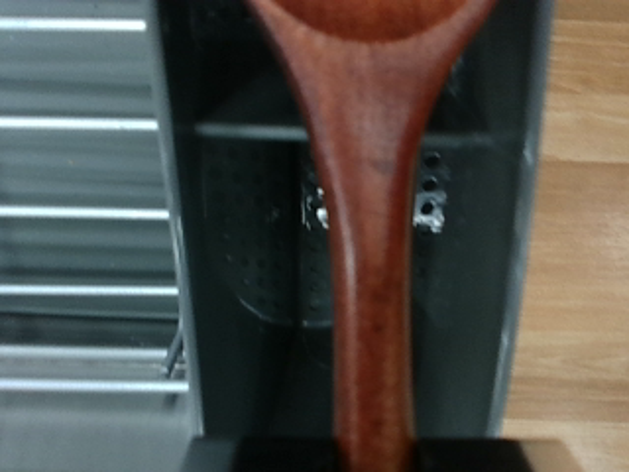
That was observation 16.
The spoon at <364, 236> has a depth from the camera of 0.083 metres.
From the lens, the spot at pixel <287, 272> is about 0.217 metres away.
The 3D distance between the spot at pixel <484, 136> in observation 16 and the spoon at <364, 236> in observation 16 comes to 0.029 metres.
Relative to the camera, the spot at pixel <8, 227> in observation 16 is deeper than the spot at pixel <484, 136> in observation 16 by 0.133 metres.
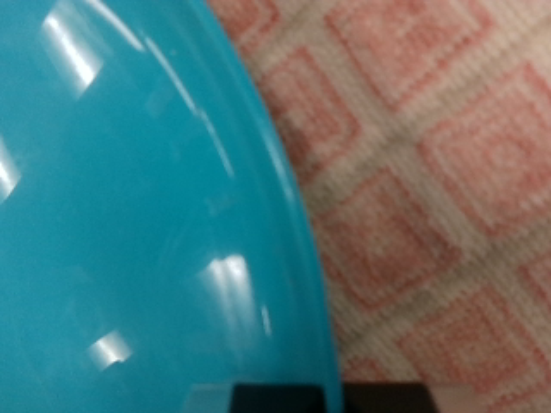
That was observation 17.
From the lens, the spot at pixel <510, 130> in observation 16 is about 0.090 metres away.
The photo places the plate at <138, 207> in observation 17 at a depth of 0.090 metres.
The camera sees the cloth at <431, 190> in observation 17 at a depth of 0.077 metres.
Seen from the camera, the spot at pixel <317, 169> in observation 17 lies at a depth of 0.082 metres.
